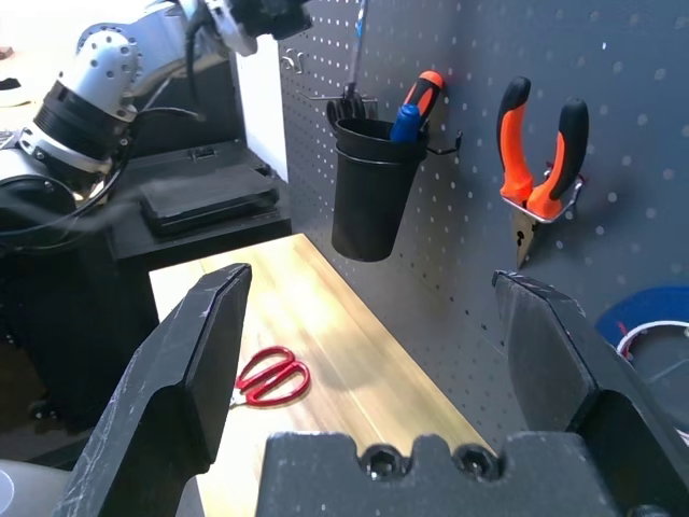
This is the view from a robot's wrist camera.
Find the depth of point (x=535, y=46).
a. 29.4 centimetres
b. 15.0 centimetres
a
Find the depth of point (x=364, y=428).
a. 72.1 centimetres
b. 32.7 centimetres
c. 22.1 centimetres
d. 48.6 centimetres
d
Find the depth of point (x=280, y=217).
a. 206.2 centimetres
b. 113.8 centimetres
b
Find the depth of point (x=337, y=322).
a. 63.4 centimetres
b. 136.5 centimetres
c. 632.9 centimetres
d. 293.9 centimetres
a
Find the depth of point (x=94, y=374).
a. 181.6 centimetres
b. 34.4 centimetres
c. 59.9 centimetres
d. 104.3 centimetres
d
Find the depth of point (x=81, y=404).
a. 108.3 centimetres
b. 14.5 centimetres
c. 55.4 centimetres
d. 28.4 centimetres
a
